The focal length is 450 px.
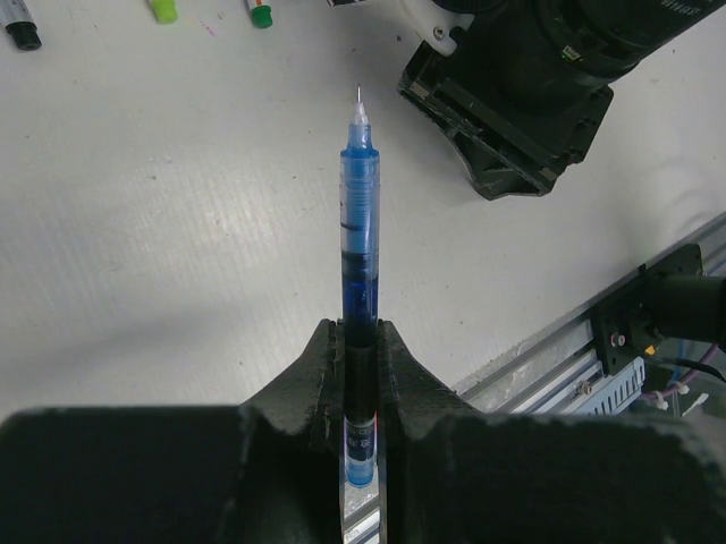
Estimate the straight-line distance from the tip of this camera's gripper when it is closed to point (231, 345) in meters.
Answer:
0.108

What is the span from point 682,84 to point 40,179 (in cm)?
56.4

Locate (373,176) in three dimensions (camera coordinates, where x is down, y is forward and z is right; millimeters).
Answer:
(-23, 103, 2)

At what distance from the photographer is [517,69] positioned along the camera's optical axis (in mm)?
195

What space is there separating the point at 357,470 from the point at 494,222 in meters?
0.236

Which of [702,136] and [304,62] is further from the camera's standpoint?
[702,136]

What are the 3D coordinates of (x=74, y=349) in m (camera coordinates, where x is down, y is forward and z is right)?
(0.033, 0.195, -0.128)

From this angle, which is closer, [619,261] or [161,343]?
[161,343]

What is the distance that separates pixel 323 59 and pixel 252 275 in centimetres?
12.9

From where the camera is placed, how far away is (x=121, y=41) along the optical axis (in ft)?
0.653

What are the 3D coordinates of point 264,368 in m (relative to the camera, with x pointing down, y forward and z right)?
(0.050, 0.241, -0.053)

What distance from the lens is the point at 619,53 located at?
0.167m

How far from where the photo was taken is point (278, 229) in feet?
0.792

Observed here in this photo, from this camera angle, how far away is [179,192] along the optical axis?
21.5 centimetres

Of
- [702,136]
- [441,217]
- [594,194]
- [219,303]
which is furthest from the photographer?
[702,136]

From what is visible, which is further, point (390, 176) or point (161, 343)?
point (390, 176)

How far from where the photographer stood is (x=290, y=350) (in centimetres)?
24.8

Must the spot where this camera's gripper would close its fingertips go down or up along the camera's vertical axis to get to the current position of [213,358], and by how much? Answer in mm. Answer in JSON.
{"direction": "down", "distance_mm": 24}

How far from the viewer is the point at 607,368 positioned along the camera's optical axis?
15.99 inches

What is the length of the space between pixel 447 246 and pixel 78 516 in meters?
0.286

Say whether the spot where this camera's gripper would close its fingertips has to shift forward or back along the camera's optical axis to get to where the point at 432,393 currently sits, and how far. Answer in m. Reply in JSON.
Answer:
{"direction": "back", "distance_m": 0.064}

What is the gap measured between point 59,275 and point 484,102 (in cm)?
20.7

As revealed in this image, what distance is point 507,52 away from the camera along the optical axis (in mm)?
196

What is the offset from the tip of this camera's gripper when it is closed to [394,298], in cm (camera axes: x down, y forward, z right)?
(-0.4, 13.3, 1.9)

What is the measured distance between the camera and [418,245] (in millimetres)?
290

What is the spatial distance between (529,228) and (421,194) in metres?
0.108

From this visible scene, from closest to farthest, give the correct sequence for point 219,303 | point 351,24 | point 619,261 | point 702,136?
point 219,303 → point 351,24 → point 619,261 → point 702,136
